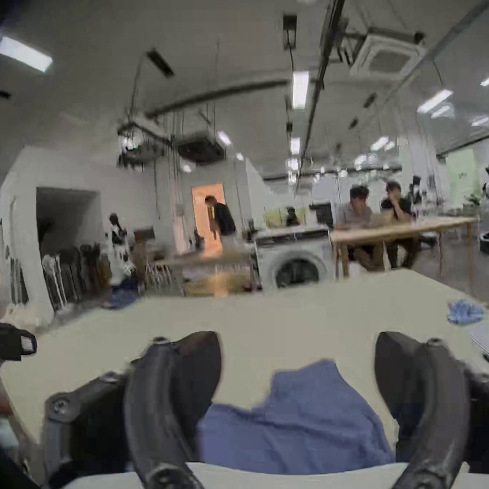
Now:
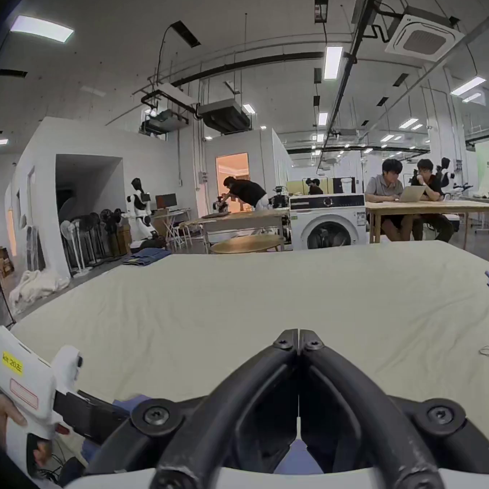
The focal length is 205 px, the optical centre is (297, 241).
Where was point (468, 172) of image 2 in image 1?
[441, 186]
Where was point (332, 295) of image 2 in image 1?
[281, 344]
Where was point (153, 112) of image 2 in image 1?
[130, 144]
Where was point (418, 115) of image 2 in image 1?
[389, 134]
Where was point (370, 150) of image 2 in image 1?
[345, 173]
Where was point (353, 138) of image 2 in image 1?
[327, 163]
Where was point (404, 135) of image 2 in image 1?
[377, 155]
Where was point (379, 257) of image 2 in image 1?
[338, 295]
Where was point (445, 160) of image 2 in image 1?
[416, 178]
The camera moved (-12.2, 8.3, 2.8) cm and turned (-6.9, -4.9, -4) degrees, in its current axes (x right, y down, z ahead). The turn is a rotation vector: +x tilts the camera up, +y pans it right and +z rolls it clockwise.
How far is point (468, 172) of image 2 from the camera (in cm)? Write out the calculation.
In image 1: (441, 186)
Lens distortion: too large to triangulate
Estimated depth ≈ 478.7 cm
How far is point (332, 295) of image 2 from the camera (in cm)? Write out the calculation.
In image 1: (281, 344)
Lens distortion: too large to triangulate
Estimated depth ≈ 59.2 cm
